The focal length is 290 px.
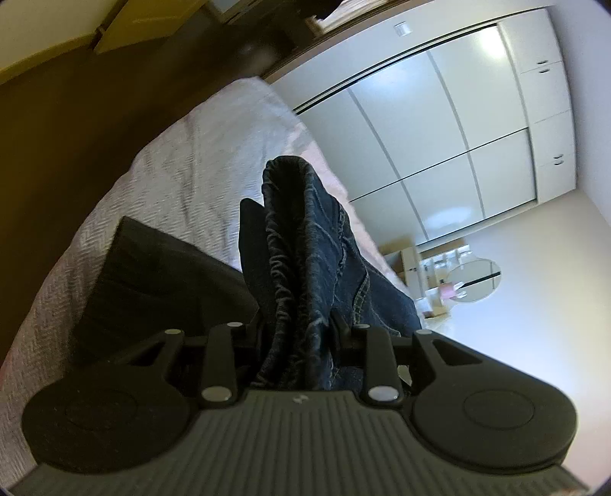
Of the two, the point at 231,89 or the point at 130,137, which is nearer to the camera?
the point at 231,89

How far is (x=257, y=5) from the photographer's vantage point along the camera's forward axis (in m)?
2.016

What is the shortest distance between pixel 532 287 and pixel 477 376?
8.185ft

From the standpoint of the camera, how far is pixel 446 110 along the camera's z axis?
1.602 meters

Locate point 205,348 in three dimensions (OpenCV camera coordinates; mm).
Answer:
(-30, 33, 83)

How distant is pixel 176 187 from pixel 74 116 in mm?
894

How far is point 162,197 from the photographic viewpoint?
41.2cm

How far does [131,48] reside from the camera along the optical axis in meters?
1.100

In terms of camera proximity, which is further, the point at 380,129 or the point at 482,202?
the point at 482,202

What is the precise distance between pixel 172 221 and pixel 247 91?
0.523 meters

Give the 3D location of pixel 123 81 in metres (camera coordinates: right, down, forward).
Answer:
(-0.876, -0.808, 1.036)

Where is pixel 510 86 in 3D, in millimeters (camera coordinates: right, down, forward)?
(1469, -1116, 1355)

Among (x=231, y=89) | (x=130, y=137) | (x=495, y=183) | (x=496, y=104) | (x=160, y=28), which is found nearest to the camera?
(x=231, y=89)

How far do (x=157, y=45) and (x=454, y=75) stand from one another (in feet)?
6.205

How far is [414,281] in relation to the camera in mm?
2110

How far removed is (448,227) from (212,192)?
2.418 metres

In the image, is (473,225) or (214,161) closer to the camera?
(214,161)

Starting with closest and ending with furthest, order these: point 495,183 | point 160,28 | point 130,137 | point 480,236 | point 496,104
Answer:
point 130,137, point 160,28, point 496,104, point 495,183, point 480,236

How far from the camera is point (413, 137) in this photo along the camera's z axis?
1.798 m

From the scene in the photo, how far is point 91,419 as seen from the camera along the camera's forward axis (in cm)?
4.2

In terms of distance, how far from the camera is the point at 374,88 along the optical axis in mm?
1567

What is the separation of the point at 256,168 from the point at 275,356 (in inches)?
22.88

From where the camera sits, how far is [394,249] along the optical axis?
2.536m
